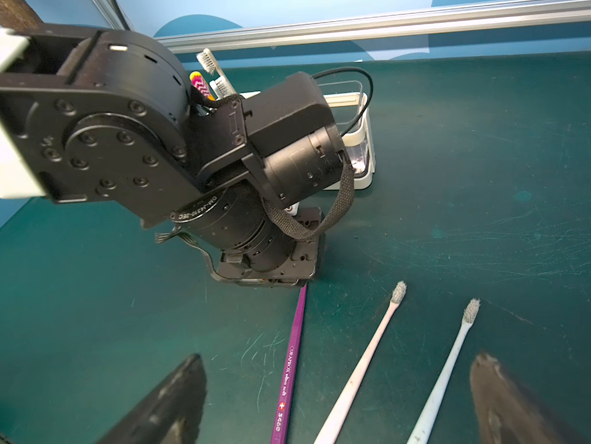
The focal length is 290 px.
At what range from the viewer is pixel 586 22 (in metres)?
0.401

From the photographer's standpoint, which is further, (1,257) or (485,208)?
(1,257)

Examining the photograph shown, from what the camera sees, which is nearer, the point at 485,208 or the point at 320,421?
the point at 320,421

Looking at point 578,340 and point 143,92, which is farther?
point 578,340

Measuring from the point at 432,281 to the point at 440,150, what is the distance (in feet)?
0.660

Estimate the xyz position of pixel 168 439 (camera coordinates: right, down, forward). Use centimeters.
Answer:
(-3.4, 5.6, 8.8)

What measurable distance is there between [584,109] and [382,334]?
0.434 m

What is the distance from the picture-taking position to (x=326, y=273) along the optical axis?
0.364m

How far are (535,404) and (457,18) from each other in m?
0.579

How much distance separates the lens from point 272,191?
20.4 cm

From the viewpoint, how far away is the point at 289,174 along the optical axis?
0.658 feet

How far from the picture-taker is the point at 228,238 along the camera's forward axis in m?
0.235

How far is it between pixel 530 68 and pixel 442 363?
496 millimetres

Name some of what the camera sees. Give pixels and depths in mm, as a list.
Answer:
- purple toothbrush (290, 369): 313 mm
- toothbrush holder (368, 144): 394 mm
- pale blue toothbrush (442, 382): 262 mm
- pink toothbrush (359, 369): 292 mm

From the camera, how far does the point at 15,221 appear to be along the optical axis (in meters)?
0.631

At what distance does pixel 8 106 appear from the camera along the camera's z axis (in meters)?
0.146

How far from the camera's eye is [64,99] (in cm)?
14.2

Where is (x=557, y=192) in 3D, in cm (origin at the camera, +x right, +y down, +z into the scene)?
(32.8, -3.4, 32.2)
